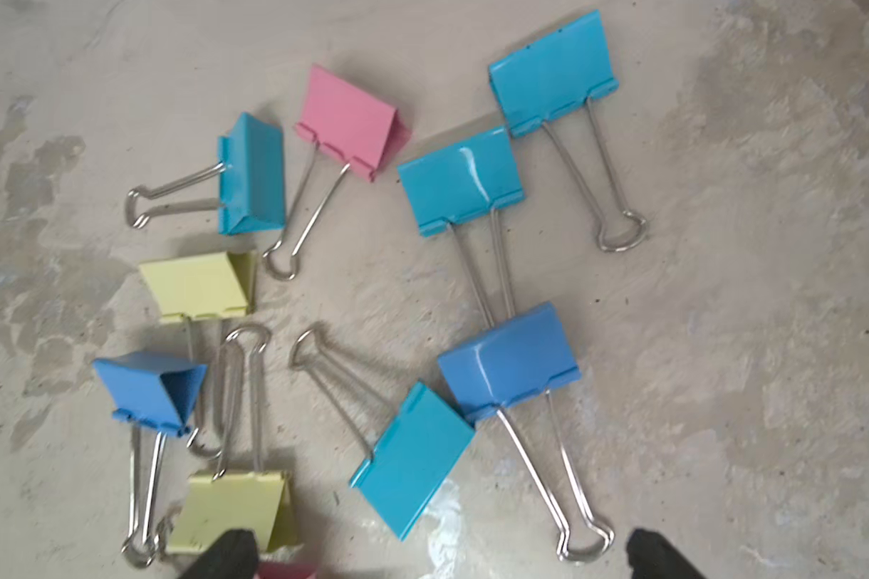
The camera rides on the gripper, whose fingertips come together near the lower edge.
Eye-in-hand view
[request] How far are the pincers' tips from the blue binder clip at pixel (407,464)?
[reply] ~4.3 inches
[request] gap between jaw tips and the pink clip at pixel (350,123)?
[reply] ~7.5 inches
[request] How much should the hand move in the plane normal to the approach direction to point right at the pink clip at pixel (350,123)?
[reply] left 1.8 inches, then up 2.0 inches
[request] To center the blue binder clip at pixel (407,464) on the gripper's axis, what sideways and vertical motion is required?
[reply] left 0.6 inches, then down 2.5 inches
